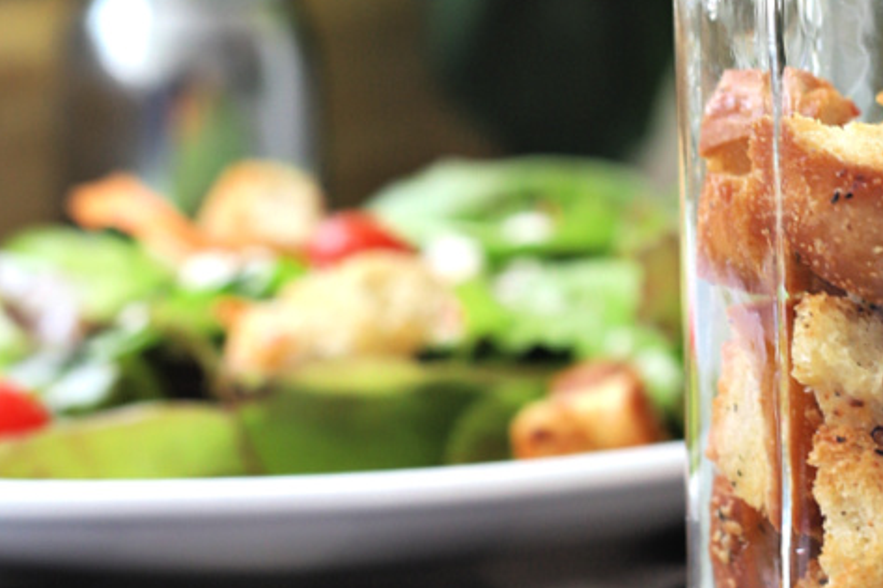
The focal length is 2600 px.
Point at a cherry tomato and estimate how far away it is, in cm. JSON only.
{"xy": [350, 238], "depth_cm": 61.5}
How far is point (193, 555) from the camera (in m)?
0.39
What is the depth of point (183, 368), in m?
0.52
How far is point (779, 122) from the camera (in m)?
0.28
